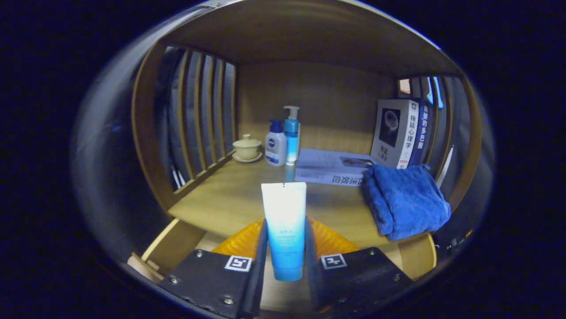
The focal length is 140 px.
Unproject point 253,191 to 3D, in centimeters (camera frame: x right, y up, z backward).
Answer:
(-6.7, -5.9, -28.1)

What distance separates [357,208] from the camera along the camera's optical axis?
0.764ft

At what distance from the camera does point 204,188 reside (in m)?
0.271

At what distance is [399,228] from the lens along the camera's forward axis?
132 mm

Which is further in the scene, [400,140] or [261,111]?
[261,111]

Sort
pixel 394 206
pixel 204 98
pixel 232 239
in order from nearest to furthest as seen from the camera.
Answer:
pixel 232 239 < pixel 394 206 < pixel 204 98

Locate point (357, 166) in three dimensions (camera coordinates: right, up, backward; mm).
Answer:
(174, -4, -332)

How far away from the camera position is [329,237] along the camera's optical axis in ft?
0.321

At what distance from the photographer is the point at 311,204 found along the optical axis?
0.815 feet

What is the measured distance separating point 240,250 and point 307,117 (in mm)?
417

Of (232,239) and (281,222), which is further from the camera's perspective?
(281,222)

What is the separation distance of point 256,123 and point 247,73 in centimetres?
20.4

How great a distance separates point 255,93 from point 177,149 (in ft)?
1.429

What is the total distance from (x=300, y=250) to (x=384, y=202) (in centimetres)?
15.6

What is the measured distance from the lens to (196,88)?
8.95 inches

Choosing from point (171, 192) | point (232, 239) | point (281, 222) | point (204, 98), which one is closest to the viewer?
point (232, 239)

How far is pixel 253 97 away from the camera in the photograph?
1.333ft

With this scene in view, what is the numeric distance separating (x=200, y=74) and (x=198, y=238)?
0.424 metres

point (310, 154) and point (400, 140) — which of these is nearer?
point (400, 140)

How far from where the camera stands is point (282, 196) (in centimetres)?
12.5

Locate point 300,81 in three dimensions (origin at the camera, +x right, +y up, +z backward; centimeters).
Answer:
(4.0, 28.8, -36.4)

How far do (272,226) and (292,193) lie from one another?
0.040 metres

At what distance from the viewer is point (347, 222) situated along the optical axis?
7.93 inches
